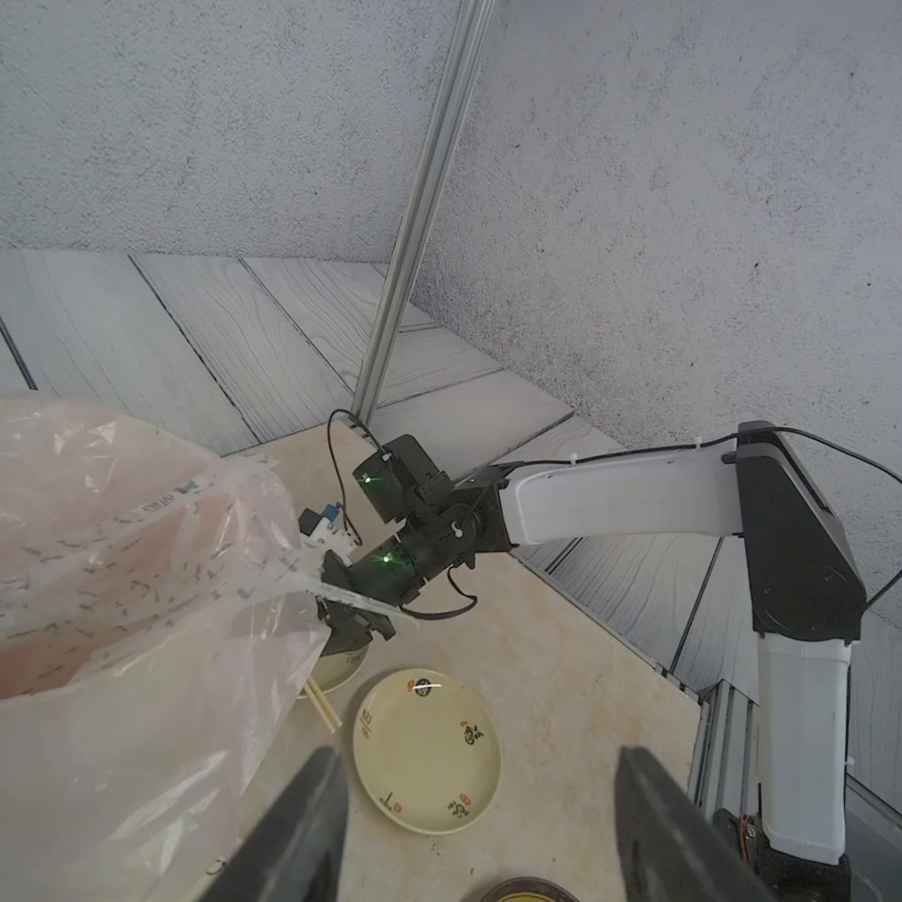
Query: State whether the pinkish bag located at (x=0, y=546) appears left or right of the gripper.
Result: left
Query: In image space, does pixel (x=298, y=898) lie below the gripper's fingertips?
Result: yes
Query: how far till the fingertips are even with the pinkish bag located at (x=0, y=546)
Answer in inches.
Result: 6.6 inches
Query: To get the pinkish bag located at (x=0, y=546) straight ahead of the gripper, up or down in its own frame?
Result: down
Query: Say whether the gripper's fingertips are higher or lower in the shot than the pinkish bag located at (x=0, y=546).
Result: lower
